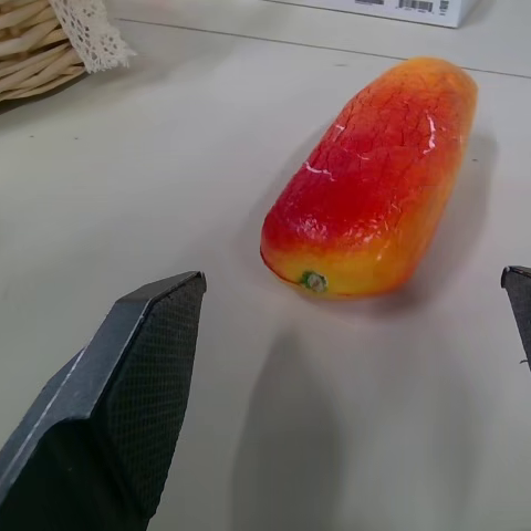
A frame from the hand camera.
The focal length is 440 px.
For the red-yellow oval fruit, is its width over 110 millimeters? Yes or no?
No
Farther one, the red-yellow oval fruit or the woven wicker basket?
The woven wicker basket
